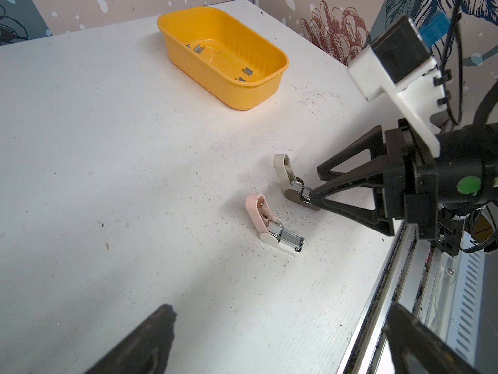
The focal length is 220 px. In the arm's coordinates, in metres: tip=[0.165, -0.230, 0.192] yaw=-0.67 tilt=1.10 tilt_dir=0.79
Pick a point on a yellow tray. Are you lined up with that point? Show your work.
Yellow tray: pixel (239, 94)
Spot straight below the gripper: (241, 340)
Error right in the image ≈ -0.038 m
Error up in the image ≈ 0.341 m
Image right, in the arm's axes = (cos(yaw), sin(yaw)) = (cos(-0.67), sin(-0.67)) = (0.784, -0.621)
Image up, in the arm's axes = (-sin(yaw), cos(yaw)) = (0.621, 0.784)
Move = error right × image right + error up × image up = -0.038 × (0.784, -0.621) + 0.341 × (0.621, 0.784) = (0.182, 0.291) m
New position = tip + move = (0.165, -0.230) + (0.182, 0.291) = (0.347, 0.061) m
Distance to move = √(0.182² + 0.291²) = 0.343 m
Lined up (within 0.02 m)? 0.343 ≥ 0.02, so no
